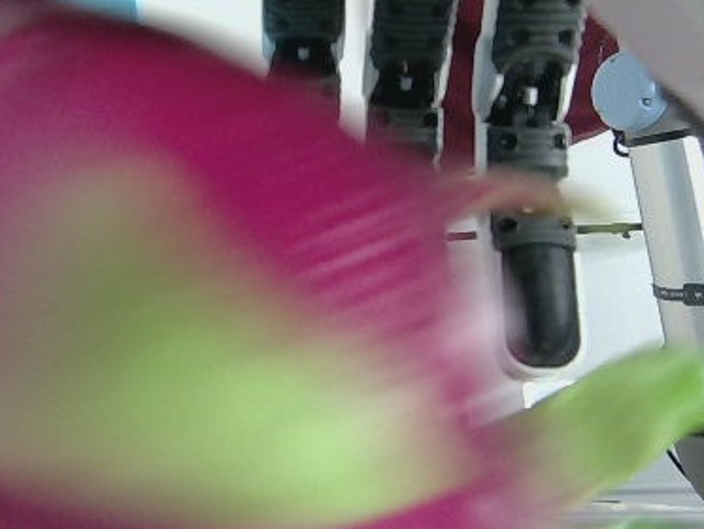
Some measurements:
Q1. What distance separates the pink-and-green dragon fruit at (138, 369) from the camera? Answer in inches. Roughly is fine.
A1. 4

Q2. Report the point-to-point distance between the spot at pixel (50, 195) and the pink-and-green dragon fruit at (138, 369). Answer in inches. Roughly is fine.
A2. 1

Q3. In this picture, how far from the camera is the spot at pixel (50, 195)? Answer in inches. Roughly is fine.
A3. 4

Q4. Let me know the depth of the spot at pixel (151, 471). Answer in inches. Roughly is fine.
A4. 4

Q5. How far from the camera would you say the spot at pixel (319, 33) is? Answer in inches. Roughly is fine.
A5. 7

